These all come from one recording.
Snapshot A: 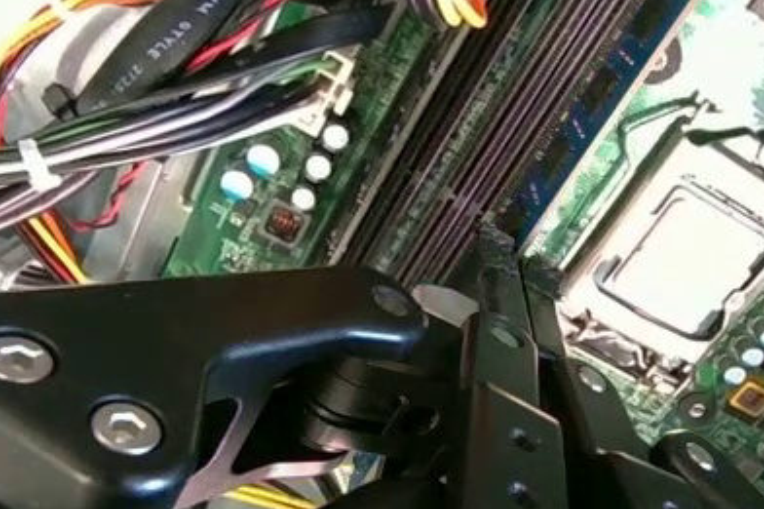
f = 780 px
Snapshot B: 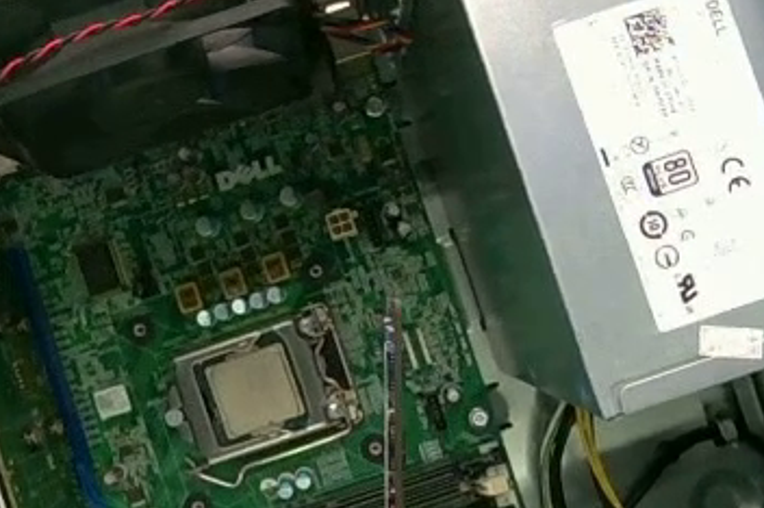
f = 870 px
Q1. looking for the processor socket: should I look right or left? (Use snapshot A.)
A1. Right.

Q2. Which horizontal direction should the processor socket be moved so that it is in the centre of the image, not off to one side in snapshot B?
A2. Right.

